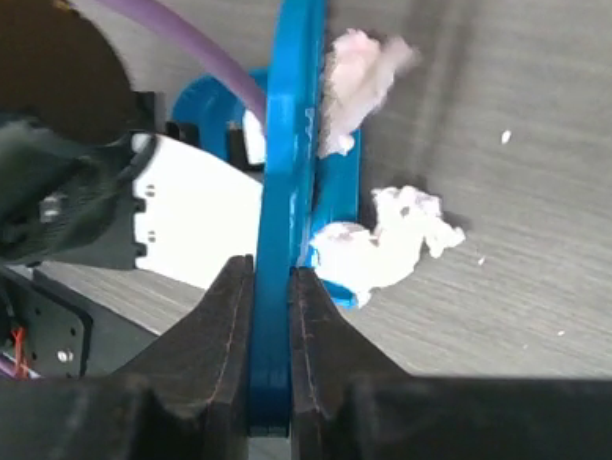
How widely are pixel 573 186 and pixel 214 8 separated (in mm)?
217

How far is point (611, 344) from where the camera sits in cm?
28.7

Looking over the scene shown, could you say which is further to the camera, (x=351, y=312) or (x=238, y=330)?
(x=351, y=312)

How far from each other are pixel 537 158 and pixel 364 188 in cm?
8.8

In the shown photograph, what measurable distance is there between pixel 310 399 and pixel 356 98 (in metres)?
0.223

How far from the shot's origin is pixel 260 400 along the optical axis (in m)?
0.108

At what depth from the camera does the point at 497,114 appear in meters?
0.289

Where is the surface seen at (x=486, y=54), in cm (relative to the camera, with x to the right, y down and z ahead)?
(8.4, -8.2, 28.6)

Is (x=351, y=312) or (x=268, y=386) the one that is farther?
(x=351, y=312)

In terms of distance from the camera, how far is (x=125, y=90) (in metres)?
0.180

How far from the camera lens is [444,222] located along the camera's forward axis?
1.019 feet

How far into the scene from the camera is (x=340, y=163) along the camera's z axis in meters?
0.314

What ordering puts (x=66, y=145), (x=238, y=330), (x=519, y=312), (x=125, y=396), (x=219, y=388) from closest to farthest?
(x=125, y=396) → (x=219, y=388) → (x=238, y=330) → (x=66, y=145) → (x=519, y=312)

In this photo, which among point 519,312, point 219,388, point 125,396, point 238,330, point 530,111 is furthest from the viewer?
point 519,312

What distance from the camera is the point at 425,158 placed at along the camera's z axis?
31.0 cm

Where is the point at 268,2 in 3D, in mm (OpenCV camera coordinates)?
(-21, -125, 334)

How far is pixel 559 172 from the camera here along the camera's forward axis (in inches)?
11.10

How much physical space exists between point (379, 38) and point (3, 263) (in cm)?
20.3

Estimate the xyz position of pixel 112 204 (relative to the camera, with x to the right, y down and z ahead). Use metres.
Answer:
(-0.084, -0.011, 0.263)

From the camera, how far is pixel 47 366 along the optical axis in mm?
479

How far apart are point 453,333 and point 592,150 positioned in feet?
0.368

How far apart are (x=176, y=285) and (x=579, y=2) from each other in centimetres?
28.3

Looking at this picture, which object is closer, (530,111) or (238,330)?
(238,330)
